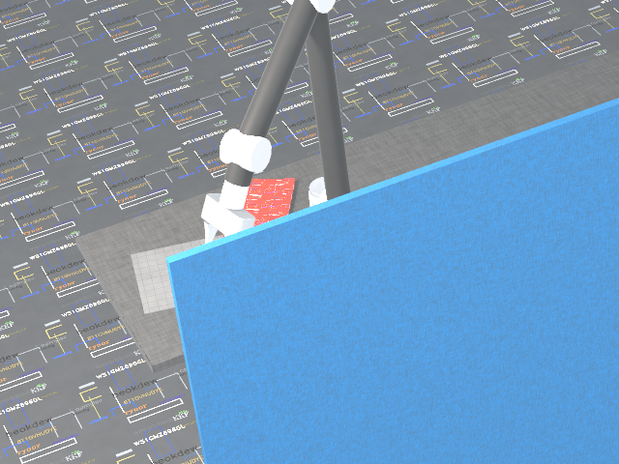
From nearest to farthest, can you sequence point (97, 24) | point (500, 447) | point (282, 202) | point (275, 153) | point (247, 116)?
point (247, 116)
point (500, 447)
point (282, 202)
point (275, 153)
point (97, 24)

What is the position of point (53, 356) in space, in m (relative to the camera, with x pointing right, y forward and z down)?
(-0.726, 5.727, 0.353)

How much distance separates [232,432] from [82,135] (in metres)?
2.430

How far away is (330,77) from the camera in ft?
14.767

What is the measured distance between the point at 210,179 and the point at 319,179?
1.390m

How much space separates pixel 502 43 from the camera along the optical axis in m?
6.765

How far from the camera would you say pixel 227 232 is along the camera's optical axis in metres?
4.294

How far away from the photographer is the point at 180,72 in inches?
268.70

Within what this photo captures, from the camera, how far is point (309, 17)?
4.347 meters

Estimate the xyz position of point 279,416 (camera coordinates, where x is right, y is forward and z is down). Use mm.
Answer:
(-66, 4379, 400)

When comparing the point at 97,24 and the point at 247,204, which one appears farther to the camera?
the point at 97,24

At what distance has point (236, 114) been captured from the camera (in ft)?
21.630

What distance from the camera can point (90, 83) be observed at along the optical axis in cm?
683.1

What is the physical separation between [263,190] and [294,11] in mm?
862

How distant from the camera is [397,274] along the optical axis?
4.298m

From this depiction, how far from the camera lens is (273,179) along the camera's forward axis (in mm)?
5156

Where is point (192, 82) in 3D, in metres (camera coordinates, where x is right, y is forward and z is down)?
(-0.391, 6.770, -0.502)

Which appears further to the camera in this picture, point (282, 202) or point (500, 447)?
point (282, 202)

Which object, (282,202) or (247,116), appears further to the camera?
(282,202)

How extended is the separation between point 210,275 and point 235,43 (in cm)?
294.1

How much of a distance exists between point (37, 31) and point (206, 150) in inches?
40.77

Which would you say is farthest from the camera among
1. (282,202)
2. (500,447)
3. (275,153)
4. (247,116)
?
(275,153)

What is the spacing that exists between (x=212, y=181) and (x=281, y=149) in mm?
259
